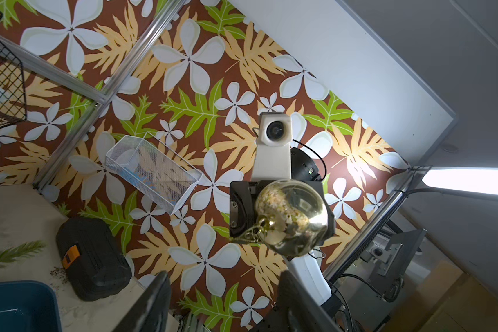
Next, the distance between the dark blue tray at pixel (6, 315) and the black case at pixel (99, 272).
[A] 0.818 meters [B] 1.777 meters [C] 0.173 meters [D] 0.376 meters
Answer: C
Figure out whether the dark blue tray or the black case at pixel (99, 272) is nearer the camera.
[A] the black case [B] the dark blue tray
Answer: B
